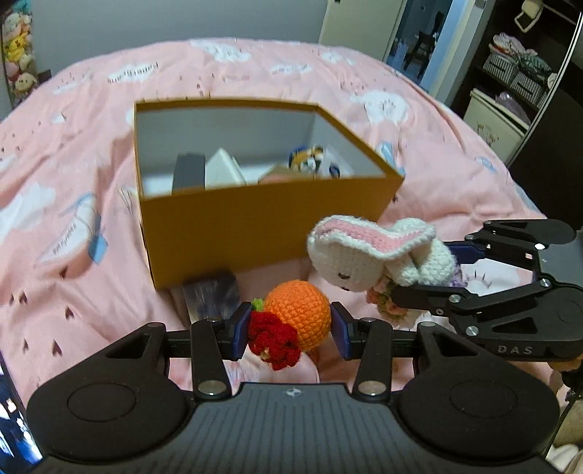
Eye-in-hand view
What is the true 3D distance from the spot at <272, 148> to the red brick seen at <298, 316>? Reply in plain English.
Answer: I don't see the red brick anywhere in the frame.
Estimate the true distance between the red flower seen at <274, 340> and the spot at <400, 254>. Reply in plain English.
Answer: Close to 0.091 m.
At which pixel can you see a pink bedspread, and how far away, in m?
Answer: <73, 233>, 0.245 m
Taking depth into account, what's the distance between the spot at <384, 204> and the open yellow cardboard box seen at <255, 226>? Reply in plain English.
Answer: Around 0.179 m, point to point.
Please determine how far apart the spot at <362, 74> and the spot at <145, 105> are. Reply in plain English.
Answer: Roughly 0.846 m.
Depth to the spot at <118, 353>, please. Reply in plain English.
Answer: Its depth is about 0.072 m.
